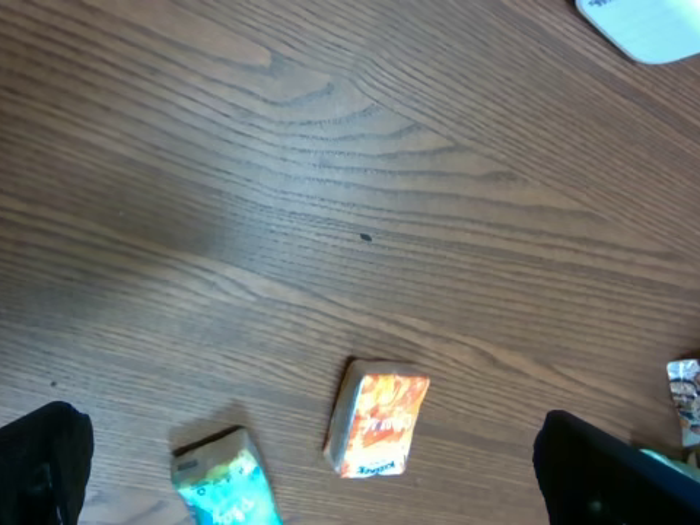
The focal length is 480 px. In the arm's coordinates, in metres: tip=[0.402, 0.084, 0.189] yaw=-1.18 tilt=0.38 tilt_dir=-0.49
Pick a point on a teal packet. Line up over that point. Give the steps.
Teal packet: pixel (216, 473)
Where the gripper would land: (208, 252)
Error right in the image: about -0.003 m
Error up in the image: about -0.128 m
Image right, in the arm's axes = (cos(yaw), sin(yaw)) = (cos(-1.18), sin(-1.18)) = (0.381, -0.925)
Image up, in the arm's axes = (-sin(yaw), cos(yaw)) = (0.925, 0.381)
Move = error right * image right + error up * image up = -0.003 * (0.381, -0.925) + (-0.128) * (0.925, 0.381) = (-0.120, -0.046) m
Target = tip + move = (0.402, 0.084) + (-0.120, -0.046) = (0.282, 0.038) m
Distance to move = sqrt((-0.120)^2 + (-0.046)^2) = 0.129 m
Already lined up (within 0.02 m)? 0.129 >= 0.02, so no
